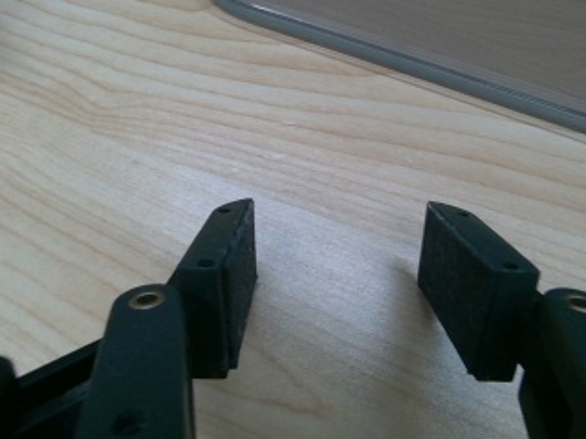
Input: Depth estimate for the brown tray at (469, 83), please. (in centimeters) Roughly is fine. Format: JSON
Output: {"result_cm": 15}
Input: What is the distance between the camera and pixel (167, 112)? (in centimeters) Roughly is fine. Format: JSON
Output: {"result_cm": 14}
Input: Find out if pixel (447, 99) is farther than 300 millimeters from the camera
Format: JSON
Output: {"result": false}
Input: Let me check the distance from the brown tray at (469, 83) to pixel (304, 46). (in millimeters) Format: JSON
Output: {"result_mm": 65}
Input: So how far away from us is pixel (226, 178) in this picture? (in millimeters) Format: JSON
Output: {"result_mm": 125}
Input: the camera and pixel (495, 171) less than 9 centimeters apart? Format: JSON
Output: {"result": false}
